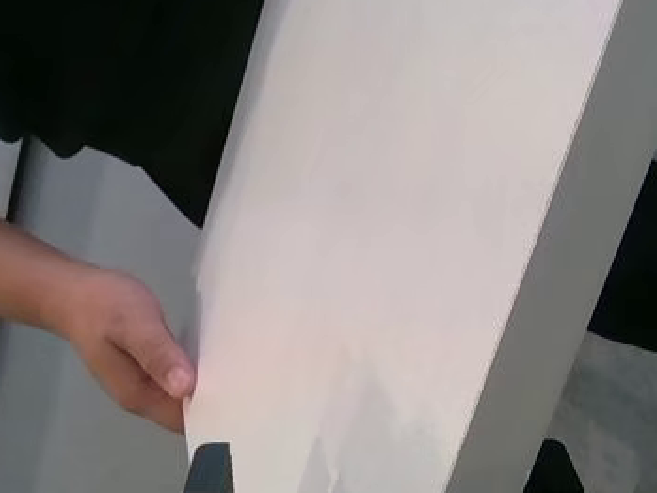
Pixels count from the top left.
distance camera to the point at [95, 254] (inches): 49.4
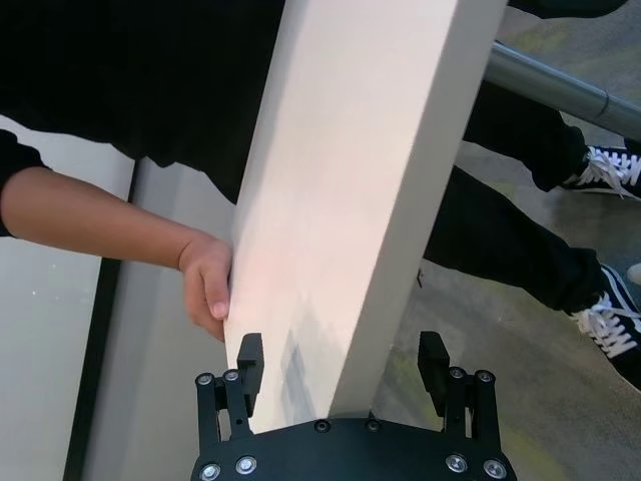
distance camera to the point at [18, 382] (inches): 46.6
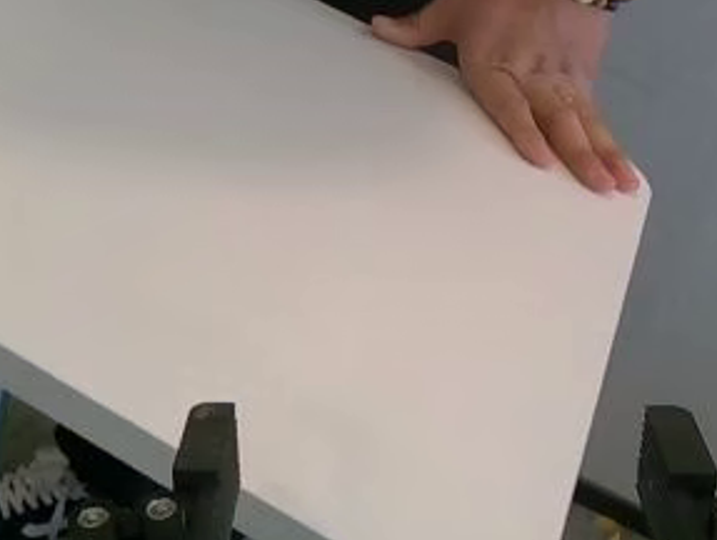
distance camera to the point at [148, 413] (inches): 11.5
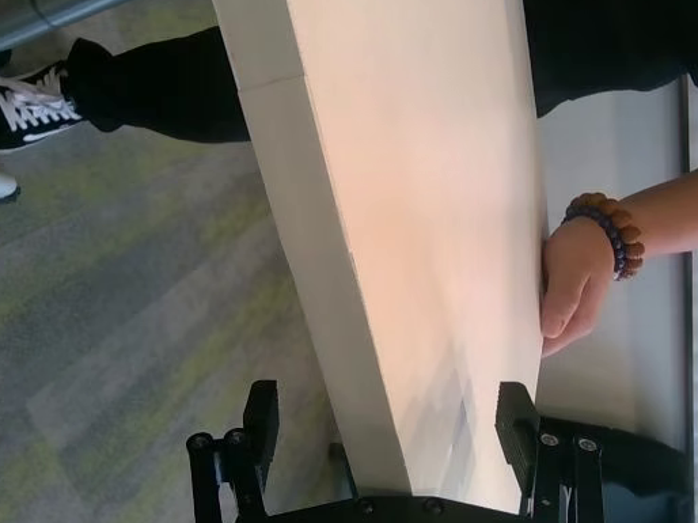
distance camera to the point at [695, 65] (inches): 19.4
